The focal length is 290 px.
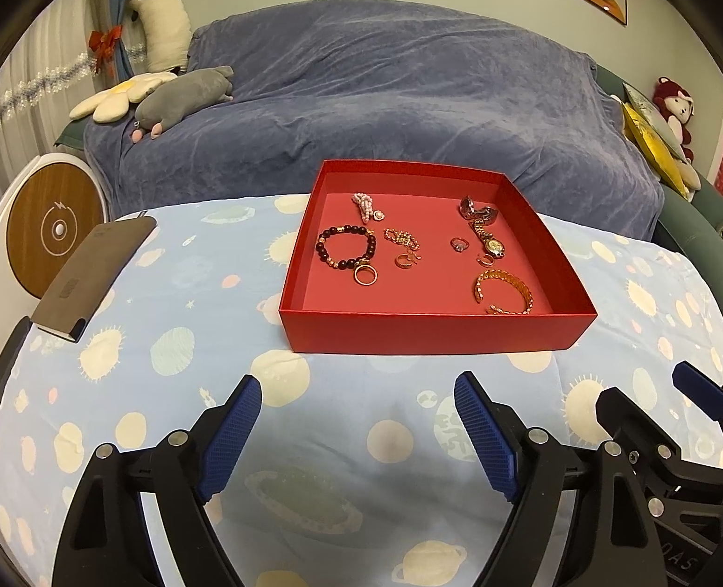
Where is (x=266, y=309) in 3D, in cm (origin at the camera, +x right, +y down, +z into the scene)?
(-8.0, 1.3, 23.5)

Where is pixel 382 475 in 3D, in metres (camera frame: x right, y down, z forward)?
(0.013, 0.111, 0.151)

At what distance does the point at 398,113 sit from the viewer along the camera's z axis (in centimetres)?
67.6

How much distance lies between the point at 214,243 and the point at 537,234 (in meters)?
0.356

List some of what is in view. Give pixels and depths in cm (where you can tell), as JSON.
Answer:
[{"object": "thin gold chain", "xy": [402, 237]}, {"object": "gold watch", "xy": [488, 237], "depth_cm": 29.5}, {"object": "dark bead bracelet", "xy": [346, 246]}, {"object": "open gold bangle", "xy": [504, 290]}, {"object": "gold ring", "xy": [366, 274]}, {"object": "shallow red box", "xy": [431, 332], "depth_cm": 18.6}]

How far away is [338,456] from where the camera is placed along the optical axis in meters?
0.159

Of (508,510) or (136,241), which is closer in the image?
(508,510)

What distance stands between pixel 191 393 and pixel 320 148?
2.262ft

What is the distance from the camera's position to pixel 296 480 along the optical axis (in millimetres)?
146

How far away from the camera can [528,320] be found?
17.5 cm

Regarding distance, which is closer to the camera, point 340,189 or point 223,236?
point 223,236

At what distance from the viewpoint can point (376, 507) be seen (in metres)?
0.136

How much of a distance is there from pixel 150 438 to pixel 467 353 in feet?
0.826

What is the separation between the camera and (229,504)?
0.130 m

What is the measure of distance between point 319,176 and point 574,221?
85.4 centimetres

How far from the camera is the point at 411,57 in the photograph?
2.662 ft

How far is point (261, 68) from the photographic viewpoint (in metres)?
0.915

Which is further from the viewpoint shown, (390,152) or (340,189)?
(390,152)
